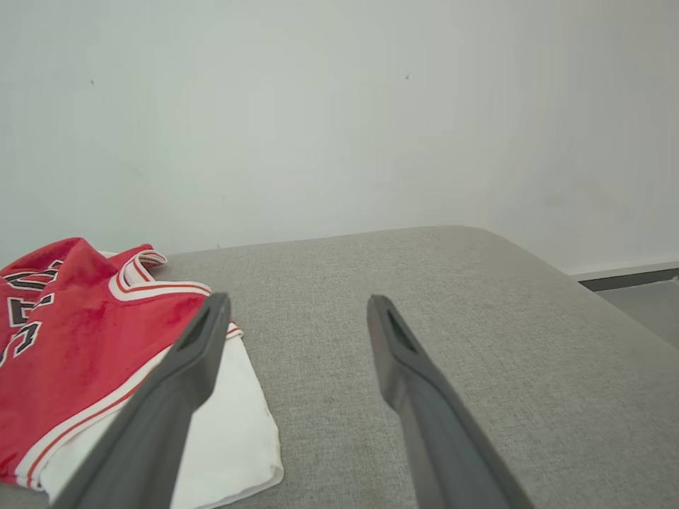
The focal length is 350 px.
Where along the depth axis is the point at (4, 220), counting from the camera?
That's 61.4cm.

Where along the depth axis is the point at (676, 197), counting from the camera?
That's 88.0cm.

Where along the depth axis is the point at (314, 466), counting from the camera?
That's 18.9cm.

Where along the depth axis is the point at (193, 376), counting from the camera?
That's 7.6cm.

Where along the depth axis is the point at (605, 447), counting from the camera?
That's 20.5cm.

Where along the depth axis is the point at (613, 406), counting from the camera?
That's 23.0cm.

